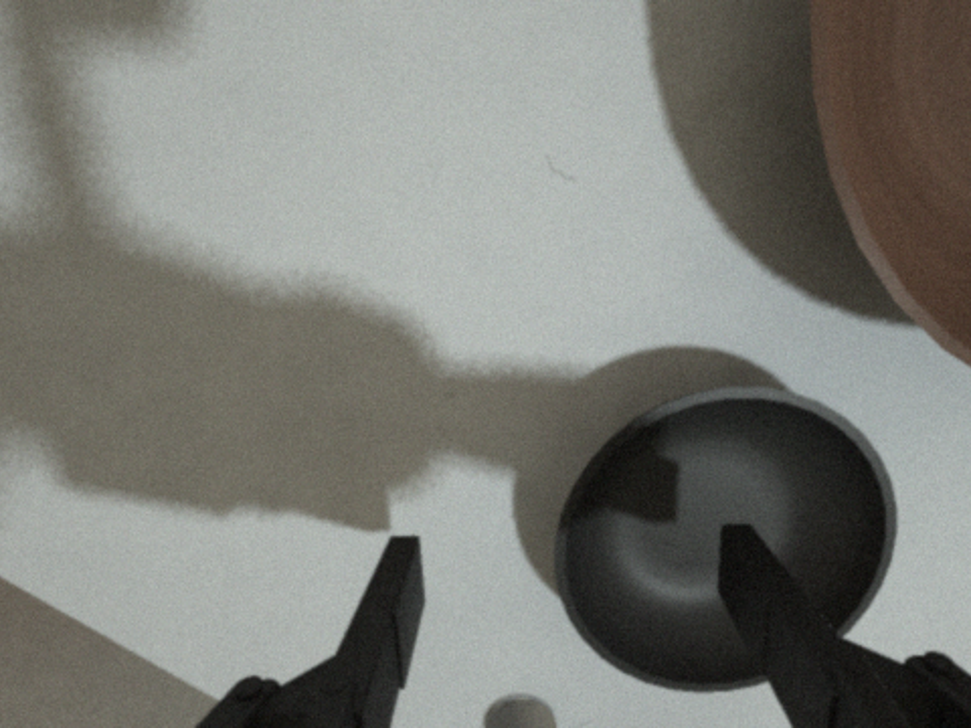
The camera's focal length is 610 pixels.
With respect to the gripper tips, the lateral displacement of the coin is 1.3 centimeters left.
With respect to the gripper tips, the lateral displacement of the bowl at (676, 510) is 3.4 centimeters right.
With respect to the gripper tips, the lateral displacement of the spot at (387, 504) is 5.4 centimeters left.
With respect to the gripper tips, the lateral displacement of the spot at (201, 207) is 9.6 centimeters left.
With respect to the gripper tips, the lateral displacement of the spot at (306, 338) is 7.3 centimeters left.
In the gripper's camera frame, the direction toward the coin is down.
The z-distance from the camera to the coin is 20.5 centimeters.
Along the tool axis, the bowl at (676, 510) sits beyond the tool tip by 2.6 centimeters.
